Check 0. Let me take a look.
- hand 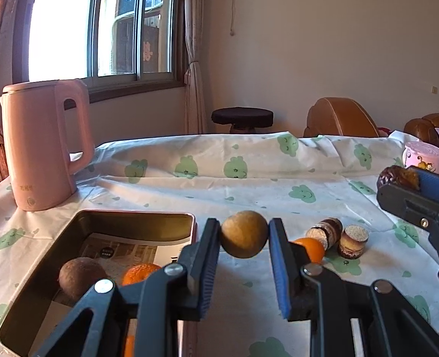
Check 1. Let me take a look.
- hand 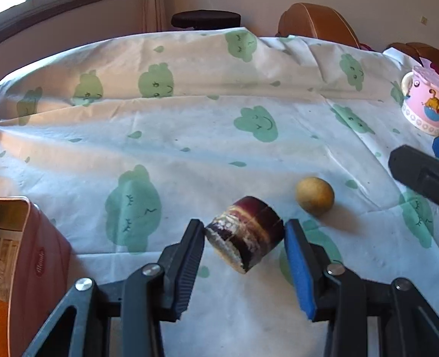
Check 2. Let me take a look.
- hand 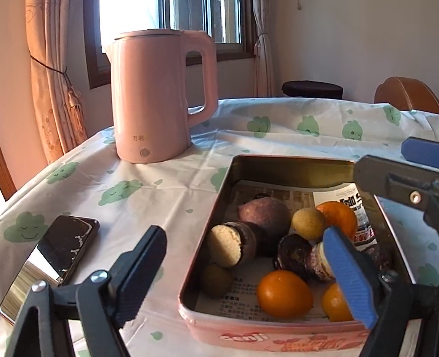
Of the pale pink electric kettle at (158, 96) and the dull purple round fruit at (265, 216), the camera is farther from the pale pink electric kettle.
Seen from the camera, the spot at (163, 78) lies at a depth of 332 mm.
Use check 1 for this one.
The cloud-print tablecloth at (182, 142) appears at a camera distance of 210 mm.
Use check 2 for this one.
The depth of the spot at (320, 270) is 147 mm.
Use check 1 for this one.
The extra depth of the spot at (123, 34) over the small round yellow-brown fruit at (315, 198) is 1403 mm.
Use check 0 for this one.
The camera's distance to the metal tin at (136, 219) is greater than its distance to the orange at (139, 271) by 74 mm.
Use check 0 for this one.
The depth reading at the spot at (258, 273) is 225 mm.
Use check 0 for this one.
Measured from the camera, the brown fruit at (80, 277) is 162 mm away.
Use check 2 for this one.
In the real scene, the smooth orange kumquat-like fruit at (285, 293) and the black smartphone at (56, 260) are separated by 219 mm, point to point.
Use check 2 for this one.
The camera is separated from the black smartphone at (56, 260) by 187 mm.
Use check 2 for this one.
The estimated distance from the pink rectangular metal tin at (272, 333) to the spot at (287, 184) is 202 mm.
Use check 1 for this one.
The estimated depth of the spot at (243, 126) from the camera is 230 mm.
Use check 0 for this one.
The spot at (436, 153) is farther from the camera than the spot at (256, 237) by 224 mm.
